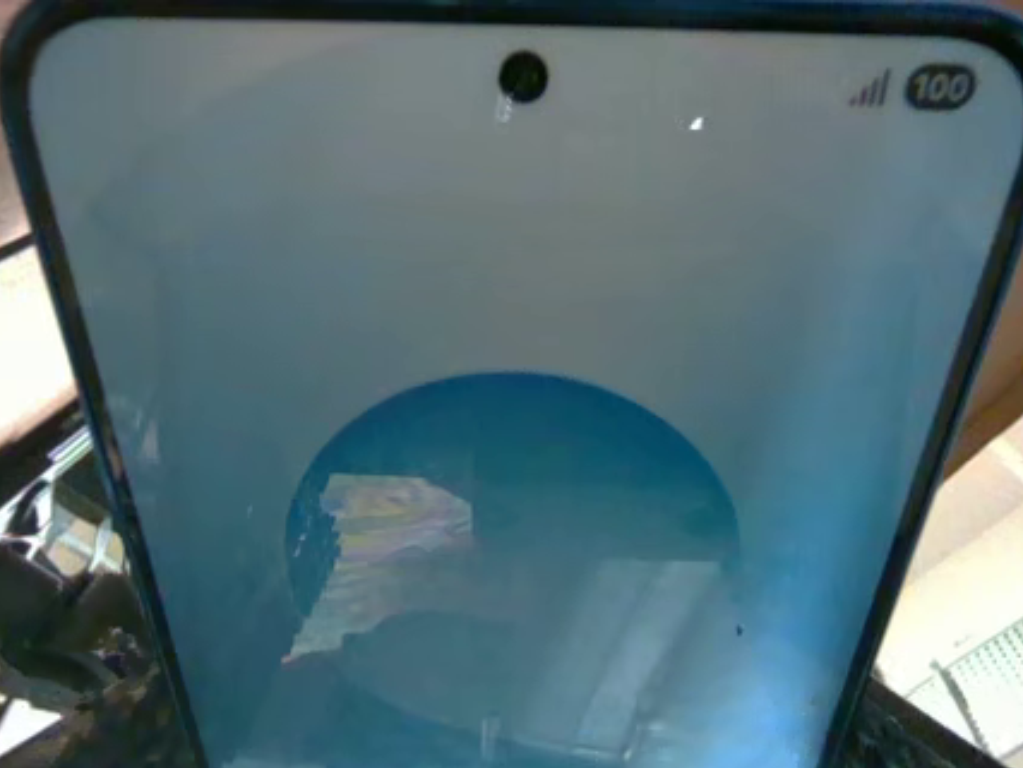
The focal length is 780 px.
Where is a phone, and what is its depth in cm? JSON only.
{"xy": [529, 274], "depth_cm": 6.2}
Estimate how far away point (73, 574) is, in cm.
52.5
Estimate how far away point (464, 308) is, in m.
0.063
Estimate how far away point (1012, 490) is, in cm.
293.7
